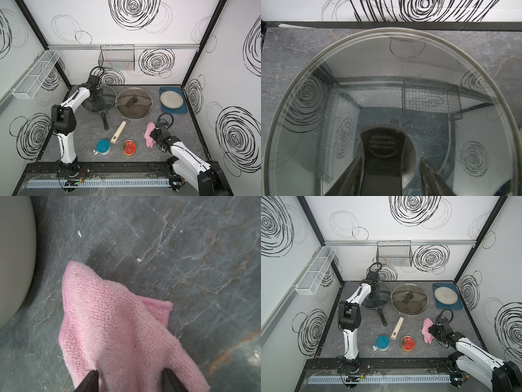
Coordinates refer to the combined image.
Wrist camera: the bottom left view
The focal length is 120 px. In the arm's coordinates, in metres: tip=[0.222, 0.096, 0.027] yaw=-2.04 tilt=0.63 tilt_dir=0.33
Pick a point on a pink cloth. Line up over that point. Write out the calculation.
Pink cloth: at (110, 319)
Where the gripper would land: (131, 375)
Error right in the picture ≈ -0.017 m
Error up in the picture ≈ 0.040 m
Picture right, in the arm's axes = (cos(yaw), sin(yaw)) = (cos(-2.04), sin(-2.04)) = (-0.452, -0.892)
Picture up, in the arm's axes = (-sin(yaw), cos(yaw)) = (0.892, -0.452)
Move = error right · picture right + error up · picture up = -0.017 · (-0.452, -0.892) + 0.040 · (0.892, -0.452) = (0.043, -0.003) m
Target = tip + move = (0.222, 0.096) + (0.043, -0.003) = (0.265, 0.093) m
Distance to move = √(0.043² + (-0.003)²) = 0.043 m
Already lined up (within 0.02 m)? 0.043 ≥ 0.02, so no
